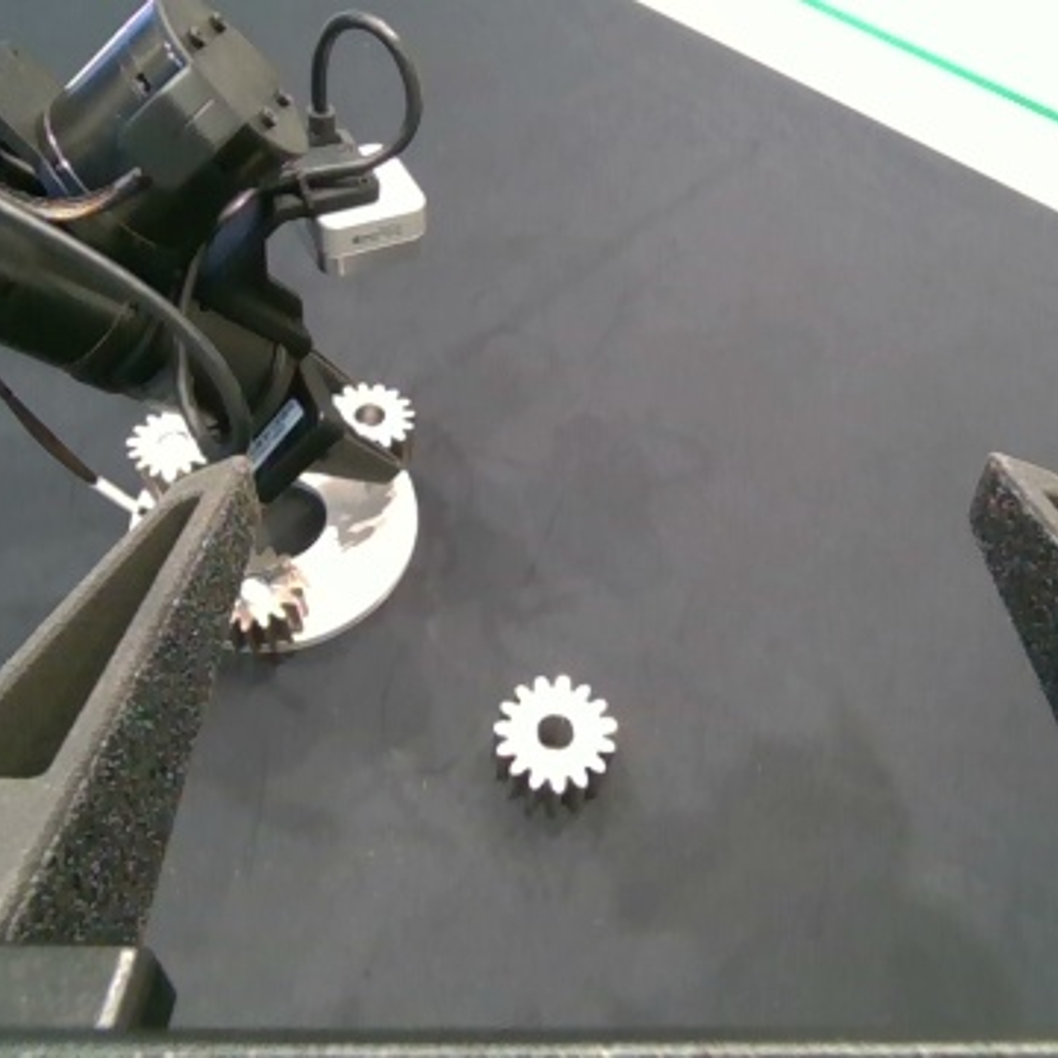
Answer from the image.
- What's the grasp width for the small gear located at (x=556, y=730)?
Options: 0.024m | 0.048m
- 0.048m
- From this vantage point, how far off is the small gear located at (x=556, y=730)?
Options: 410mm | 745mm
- 410mm
